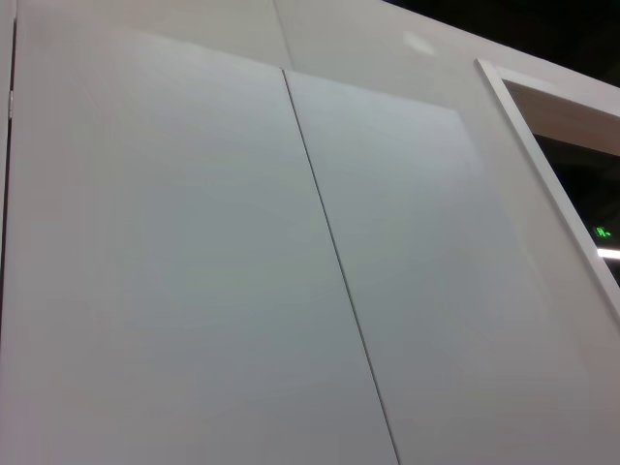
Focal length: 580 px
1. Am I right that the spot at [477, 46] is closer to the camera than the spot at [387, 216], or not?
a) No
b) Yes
a
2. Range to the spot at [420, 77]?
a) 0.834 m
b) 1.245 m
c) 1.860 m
b
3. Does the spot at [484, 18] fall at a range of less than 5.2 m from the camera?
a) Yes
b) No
a
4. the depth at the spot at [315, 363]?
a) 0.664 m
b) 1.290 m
a
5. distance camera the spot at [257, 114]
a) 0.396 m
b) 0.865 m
b
